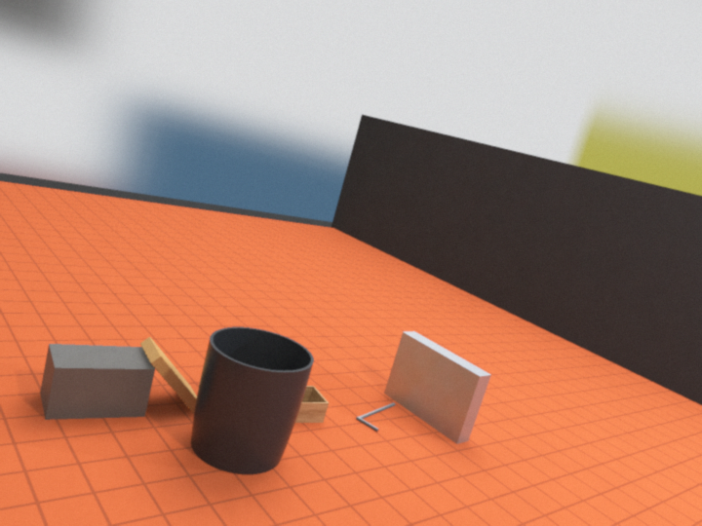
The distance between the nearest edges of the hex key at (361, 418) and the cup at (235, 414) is 11.2 cm.
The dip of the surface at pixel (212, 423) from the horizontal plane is 87 degrees.
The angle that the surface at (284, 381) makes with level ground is 90 degrees.
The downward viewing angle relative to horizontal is 12 degrees.
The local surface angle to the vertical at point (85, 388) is 0 degrees.
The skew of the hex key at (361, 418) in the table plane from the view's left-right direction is 54 degrees.
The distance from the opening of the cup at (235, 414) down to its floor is 8.6 cm.
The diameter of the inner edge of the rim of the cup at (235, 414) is 8.3 cm.
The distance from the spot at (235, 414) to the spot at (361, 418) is 20.0 cm.
